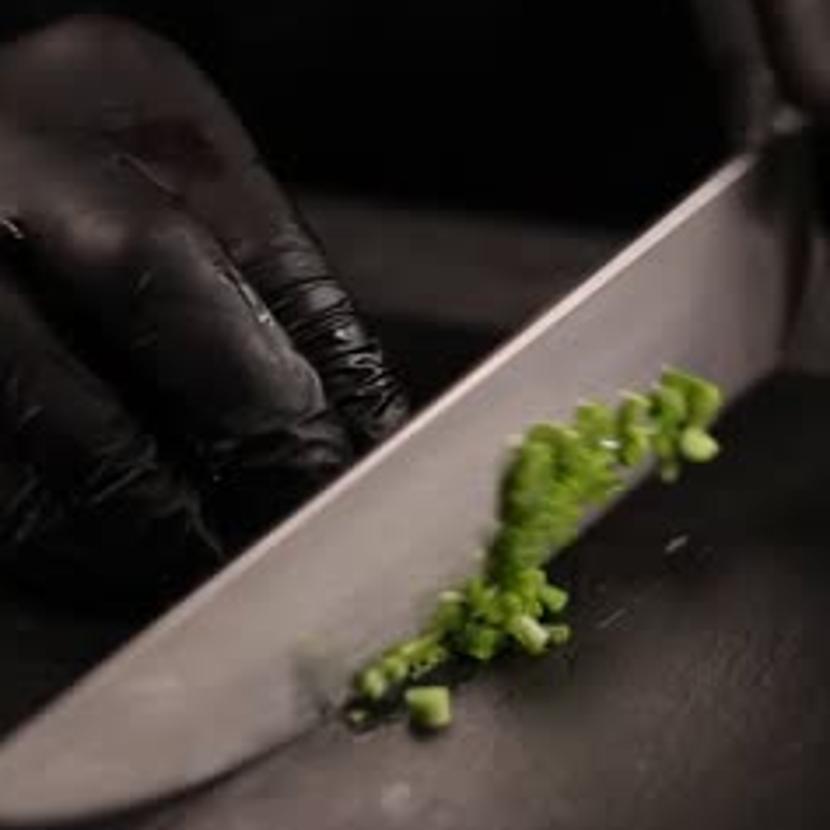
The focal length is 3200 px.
[request] What's the 3D distance the green herb pile located at 537,537 to the chef knife located at 404,513? Answer in a sentence.
[reply] In the real scene, the green herb pile located at 537,537 and the chef knife located at 404,513 are separated by 3.2 cm, point to point.
[request] What's the range from the camera to the chef knife? Answer in a sentence.
[reply] The camera is separated from the chef knife by 57.9 cm.
[request] Estimate the camera's range to the green herb pile. Answer in a sentence.
[reply] The camera is separated from the green herb pile by 59.8 cm.
[request] Between the surface at 33,684 and the surface at 313,765, what's the distance? Answer in a sentence.
[reply] A straight line from the surface at 33,684 to the surface at 313,765 would be 6.1 cm long.
[request] I want to know how far the surface at 481,306 is from the surface at 218,372. Answer in a sentence.
[reply] The estimated distance from the surface at 218,372 to the surface at 481,306 is 13.6 cm.
[request] Estimate how far from the lens the surface at 481,306 is. Answer in a sentence.
[reply] Measured from the camera, the surface at 481,306 is 71.9 cm away.
